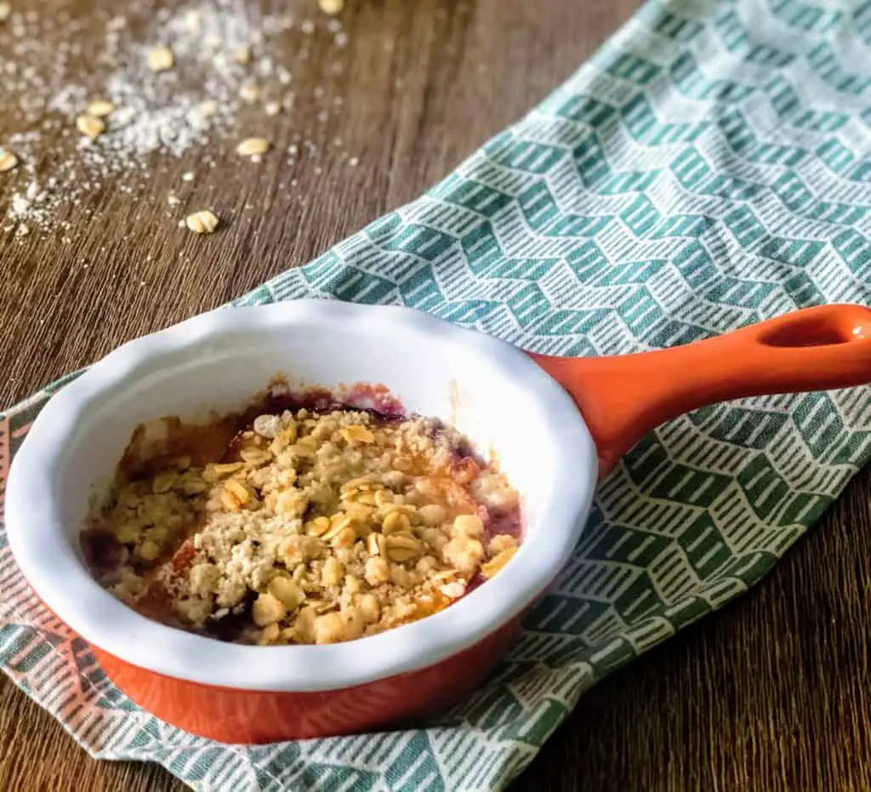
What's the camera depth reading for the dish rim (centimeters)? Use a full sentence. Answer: Along the camera's viewing axis, the dish rim is 36.8 cm out.
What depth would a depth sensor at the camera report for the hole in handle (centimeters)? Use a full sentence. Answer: Seen from the camera, the hole in handle lies at a depth of 43.3 cm.
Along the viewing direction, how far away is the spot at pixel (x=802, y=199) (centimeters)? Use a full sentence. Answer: The spot at pixel (x=802, y=199) is at a depth of 56.0 cm.
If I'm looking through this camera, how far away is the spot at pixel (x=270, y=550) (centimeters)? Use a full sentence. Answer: The camera sees the spot at pixel (x=270, y=550) at a depth of 40.9 cm.
